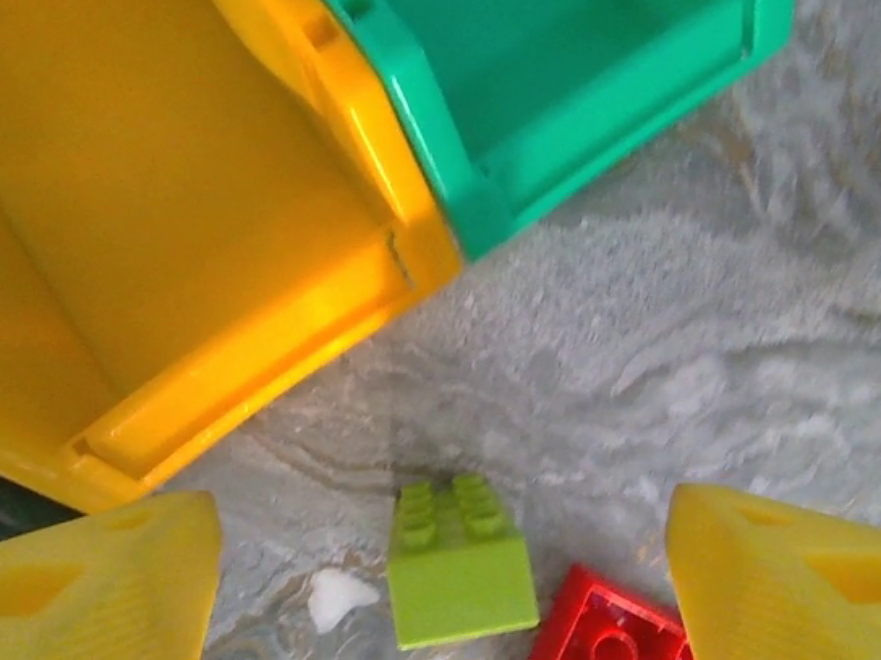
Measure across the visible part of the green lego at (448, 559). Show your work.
True size ≈ 3.0 cm
Edges: (387, 570), (526, 546)
Size in the image = √((526 − 387)² + (570 − 546)²) = 141 px
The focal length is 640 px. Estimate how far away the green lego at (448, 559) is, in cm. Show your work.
Distance from the camera = focal length × true size / size in the image = 640 × 3.0 / 141 = 13.6 cm
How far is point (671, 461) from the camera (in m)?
0.206
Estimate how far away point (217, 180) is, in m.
0.209
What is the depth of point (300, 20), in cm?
13.7
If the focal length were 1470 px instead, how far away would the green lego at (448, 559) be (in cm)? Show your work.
Distance from the camera = focal length × true size / size in the image = 1470 × 3.0 / 141 = 31.3 cm
